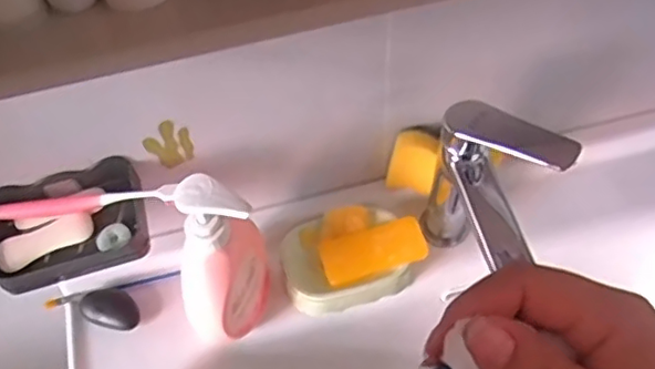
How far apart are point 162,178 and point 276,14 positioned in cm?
25.0

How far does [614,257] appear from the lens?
0.72 m

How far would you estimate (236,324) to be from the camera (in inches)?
23.30

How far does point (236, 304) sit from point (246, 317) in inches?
1.47

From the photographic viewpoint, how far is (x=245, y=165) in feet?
2.09

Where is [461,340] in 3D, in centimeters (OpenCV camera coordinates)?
(4.8, 5.5, 23.2)

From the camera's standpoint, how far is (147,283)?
2.208 feet

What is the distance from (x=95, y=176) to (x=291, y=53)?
0.21 meters

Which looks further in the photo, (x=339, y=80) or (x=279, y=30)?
(x=339, y=80)

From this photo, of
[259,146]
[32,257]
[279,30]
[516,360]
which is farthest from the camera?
[259,146]

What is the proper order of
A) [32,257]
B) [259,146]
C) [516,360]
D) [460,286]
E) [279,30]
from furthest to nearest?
[460,286]
[259,146]
[32,257]
[279,30]
[516,360]

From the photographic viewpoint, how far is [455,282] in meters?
0.70

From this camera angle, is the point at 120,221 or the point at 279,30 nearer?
the point at 279,30

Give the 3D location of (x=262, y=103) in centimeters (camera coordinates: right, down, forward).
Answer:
(-5.9, -7.3, 59.0)

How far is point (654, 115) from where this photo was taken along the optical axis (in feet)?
2.56

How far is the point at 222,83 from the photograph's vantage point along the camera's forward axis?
0.57 m

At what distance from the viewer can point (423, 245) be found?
25.98 inches

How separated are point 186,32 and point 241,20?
0.04 meters

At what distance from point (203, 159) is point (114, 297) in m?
0.18

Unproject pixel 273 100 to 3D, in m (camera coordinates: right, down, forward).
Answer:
(-0.049, -0.076, 0.591)

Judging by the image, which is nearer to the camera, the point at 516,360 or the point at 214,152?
the point at 516,360

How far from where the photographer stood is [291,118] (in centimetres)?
61.2

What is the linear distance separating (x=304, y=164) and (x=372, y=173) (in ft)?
0.26
